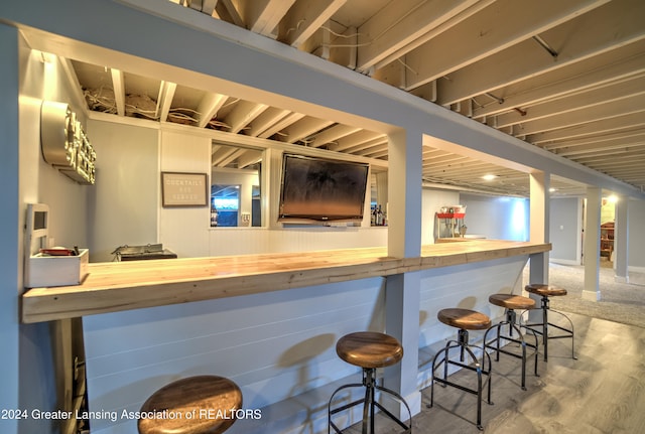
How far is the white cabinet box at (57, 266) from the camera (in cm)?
104.0
